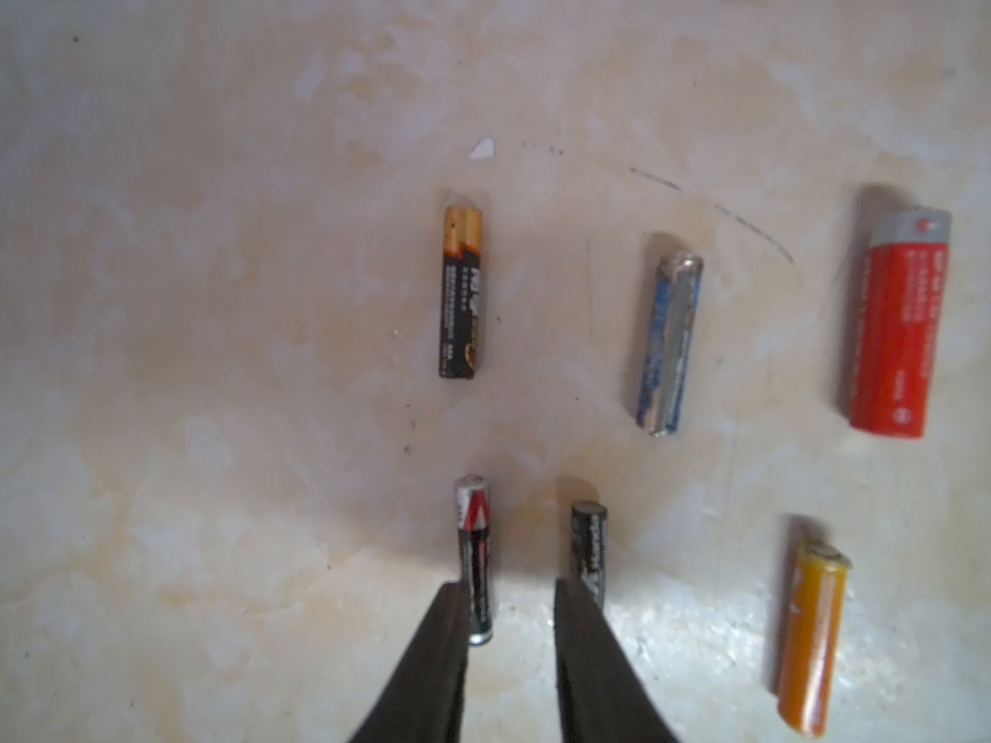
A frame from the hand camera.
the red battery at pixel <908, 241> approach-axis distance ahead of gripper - 0.03 meters.
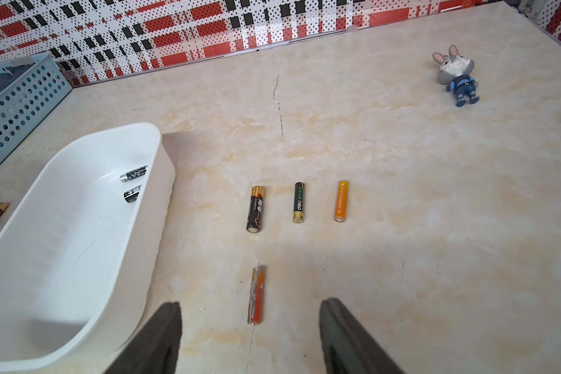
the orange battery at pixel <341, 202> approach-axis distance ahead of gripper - 0.15 meters.
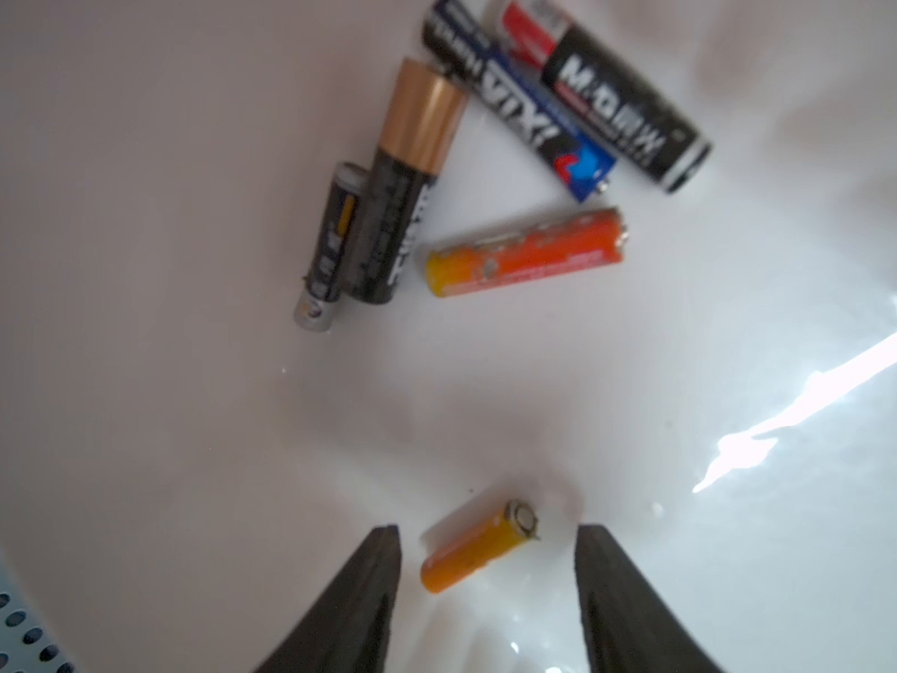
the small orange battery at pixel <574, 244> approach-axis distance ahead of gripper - 0.01 meters.
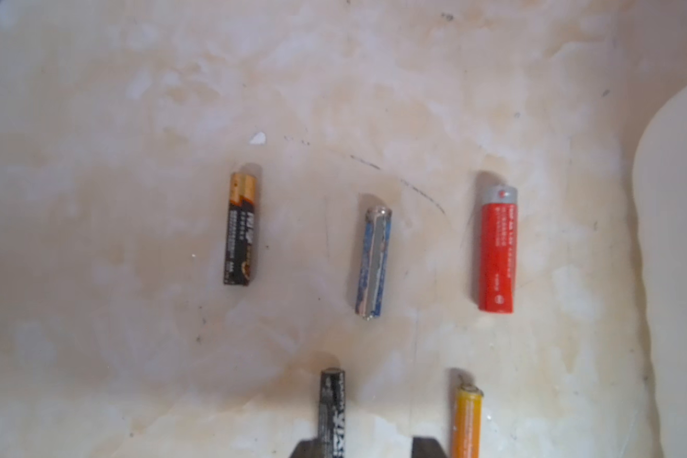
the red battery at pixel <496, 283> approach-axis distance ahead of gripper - 0.06 meters.
